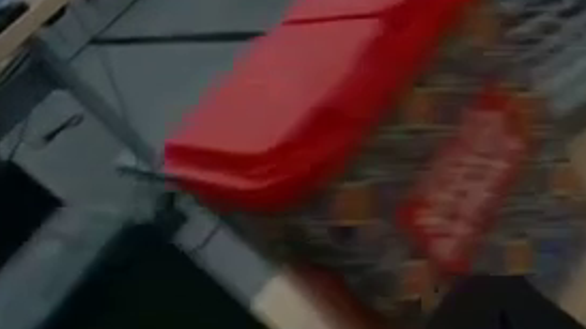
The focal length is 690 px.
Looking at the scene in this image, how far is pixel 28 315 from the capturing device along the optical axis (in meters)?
0.112

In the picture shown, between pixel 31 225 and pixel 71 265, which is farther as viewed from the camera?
pixel 31 225

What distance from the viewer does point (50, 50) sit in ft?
7.746

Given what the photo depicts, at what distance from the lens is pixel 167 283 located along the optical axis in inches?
4.29

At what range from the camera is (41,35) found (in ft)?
7.540

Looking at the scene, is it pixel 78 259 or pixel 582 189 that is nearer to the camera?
pixel 78 259

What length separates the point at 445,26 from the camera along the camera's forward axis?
12.2cm

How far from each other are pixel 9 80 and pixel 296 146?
2354 mm

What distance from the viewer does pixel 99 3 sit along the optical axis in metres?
4.884

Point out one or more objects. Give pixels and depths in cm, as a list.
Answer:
- red tin (398, 142): 12.0 cm

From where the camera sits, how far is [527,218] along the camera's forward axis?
0.460 ft

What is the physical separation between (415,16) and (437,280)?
0.048 meters

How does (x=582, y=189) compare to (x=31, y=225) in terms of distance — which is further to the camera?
(x=31, y=225)

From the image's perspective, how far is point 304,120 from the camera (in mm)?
110

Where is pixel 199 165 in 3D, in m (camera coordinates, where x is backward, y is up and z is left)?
(-0.124, 0.000, 0.015)

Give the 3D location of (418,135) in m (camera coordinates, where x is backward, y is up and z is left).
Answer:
(-0.122, 0.005, -0.022)

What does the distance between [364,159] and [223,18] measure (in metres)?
3.486

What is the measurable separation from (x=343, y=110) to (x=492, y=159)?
0.039m
